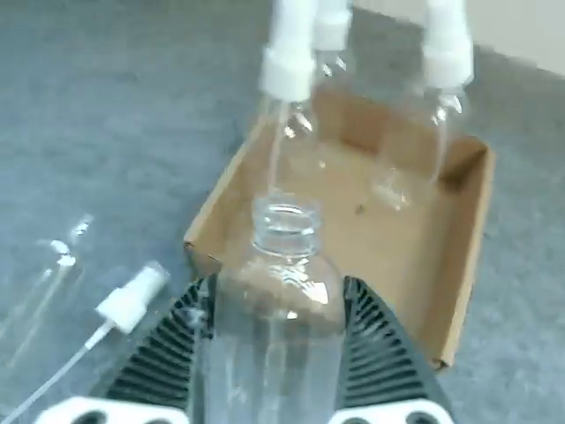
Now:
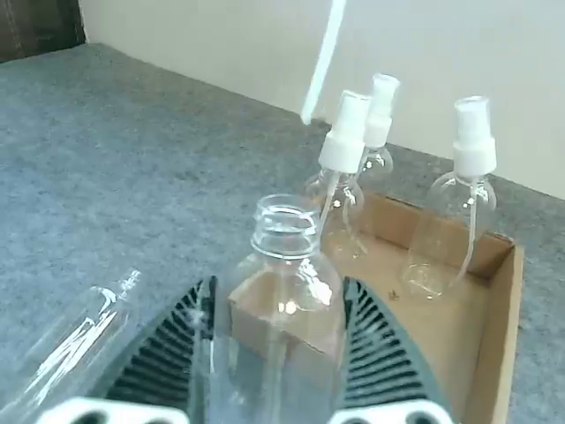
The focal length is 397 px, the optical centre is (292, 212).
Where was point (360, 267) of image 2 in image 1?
[324, 178]
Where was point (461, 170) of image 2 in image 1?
[432, 80]
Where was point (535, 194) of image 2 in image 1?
[519, 72]
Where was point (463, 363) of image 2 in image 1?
[424, 274]
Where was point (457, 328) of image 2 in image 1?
[422, 238]
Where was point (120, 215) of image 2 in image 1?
[56, 138]
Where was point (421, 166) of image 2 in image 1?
[397, 43]
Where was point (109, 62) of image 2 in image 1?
out of view
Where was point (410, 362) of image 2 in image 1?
on the gripper
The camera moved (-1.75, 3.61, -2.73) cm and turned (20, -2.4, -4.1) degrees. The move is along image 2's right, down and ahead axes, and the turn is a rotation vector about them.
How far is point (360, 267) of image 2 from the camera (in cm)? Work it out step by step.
Same point in image 1: (324, 178)
Lens distortion: small
With the camera's turn undone = (324, 178) rotated by (-20, 2.4, 4.1) degrees = (340, 322)
Disparity in y = 322 - 267 = 55 px
Pixels from centre = 322 - 212 = 110 px
Depth = (focal length * move down - pixels from centre * move ahead) / disparity = (397 * 3.61 - 110 * (-2.73)) / 55 = (1433.17 - (-300.3)) / 55 = 1733.47 / 55 = 31.5 cm
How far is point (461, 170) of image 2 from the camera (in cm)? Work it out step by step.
Same point in image 1: (432, 80)
Lens distortion: small
With the camera's turn undone = (432, 80) rotated by (-20, 2.4, 4.1) degrees = (448, 233)
Disparity in y = 233 - 170 = 63 px
Pixels from centre = 233 - 212 = 21 px
Depth = (focal length * move down - pixels from centre * move ahead) / disparity = (397 * 3.61 - 21 * (-2.73)) / 63 = (1433.17 - (-57.33)) / 63 = 1490.5 / 63 = 23.7 cm
